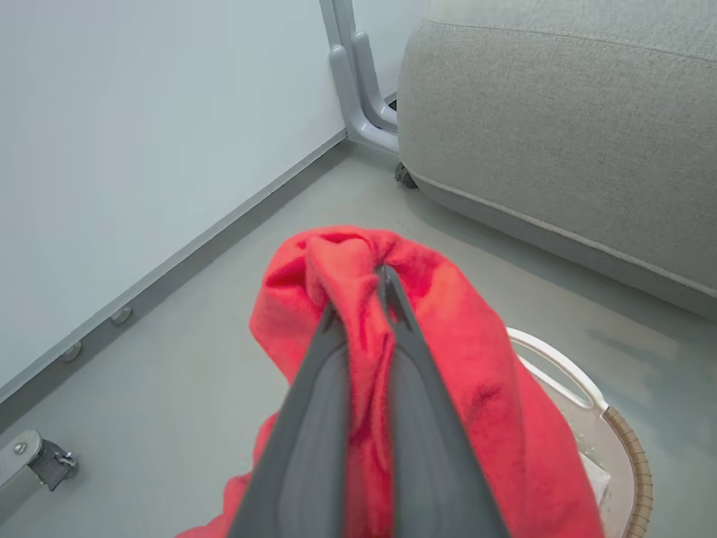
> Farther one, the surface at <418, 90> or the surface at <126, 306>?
The surface at <126, 306>
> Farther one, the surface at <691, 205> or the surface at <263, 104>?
The surface at <263, 104>
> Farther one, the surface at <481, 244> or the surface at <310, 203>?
The surface at <310, 203>
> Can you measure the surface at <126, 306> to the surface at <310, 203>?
39.3 centimetres
